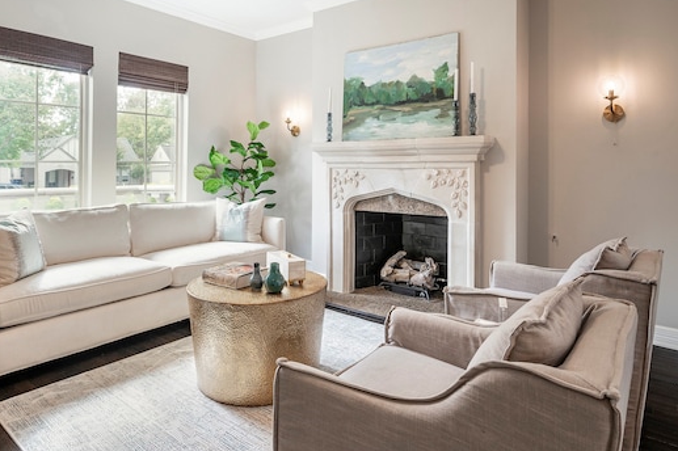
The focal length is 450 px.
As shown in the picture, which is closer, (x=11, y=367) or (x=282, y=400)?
(x=282, y=400)

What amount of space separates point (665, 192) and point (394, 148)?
1946mm

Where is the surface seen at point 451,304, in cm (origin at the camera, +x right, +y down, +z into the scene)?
(59, 42, 241)

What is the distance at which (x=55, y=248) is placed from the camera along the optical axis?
125 inches

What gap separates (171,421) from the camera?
2155mm

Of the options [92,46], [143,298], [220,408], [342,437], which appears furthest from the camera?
[92,46]

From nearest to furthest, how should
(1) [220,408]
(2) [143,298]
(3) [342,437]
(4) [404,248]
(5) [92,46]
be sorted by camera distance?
(3) [342,437] → (1) [220,408] → (2) [143,298] → (5) [92,46] → (4) [404,248]

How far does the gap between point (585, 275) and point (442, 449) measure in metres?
1.18

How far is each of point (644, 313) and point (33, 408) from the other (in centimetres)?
280

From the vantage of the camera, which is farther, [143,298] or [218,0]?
[218,0]

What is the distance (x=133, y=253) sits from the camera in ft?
12.0

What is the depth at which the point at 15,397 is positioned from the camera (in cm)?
233

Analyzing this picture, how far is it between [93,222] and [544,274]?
3201mm

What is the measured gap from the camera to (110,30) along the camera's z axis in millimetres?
3978

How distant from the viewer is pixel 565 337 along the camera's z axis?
1181 mm

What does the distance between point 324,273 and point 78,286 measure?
2308 millimetres

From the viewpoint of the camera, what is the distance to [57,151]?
3.79 meters

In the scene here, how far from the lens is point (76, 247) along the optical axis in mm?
3282

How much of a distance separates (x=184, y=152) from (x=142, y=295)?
6.83 feet

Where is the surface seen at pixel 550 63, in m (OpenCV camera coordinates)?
(1.66, -1.28, 3.55)

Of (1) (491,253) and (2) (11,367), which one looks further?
(1) (491,253)

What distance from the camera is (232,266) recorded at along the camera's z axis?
275cm

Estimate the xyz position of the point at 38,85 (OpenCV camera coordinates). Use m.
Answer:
(-2.53, -1.18, 3.64)
